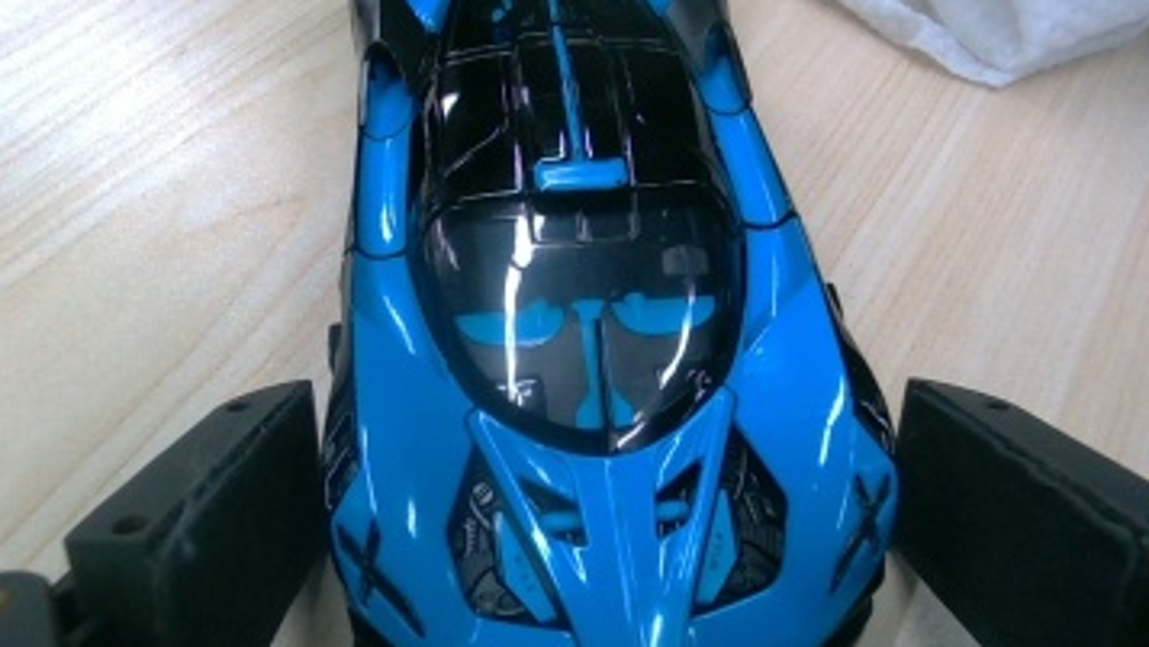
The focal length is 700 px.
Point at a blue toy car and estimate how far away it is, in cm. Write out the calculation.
Position in the image: (609, 478)
Endpoints: (336, 371), (867, 371)
Apparent span = 867 − 336 = 531 px
Real span ≈ 6.1 cm
Distance from the camera = focal length × real span ÷ apparent span = 700 × 6.1 ÷ 531 = 8.0 cm
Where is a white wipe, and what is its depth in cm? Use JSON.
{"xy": [996, 30], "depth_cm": 14.6}
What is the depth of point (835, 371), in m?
0.079
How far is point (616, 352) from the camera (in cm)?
8.0
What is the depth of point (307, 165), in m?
0.135
